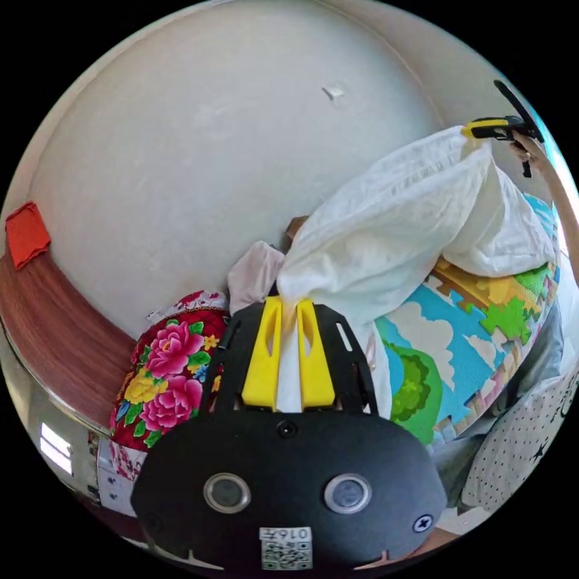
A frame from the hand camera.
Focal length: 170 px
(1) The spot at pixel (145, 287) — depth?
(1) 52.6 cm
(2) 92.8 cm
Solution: 2
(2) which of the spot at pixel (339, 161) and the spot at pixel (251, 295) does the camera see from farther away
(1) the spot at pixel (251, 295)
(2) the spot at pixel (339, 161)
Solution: 2
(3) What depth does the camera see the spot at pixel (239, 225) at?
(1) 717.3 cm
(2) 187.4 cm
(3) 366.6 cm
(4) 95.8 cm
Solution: 4
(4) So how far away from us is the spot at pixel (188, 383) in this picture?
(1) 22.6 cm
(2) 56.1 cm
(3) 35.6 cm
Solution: 2
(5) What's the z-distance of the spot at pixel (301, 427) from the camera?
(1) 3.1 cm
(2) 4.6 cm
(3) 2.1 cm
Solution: 2
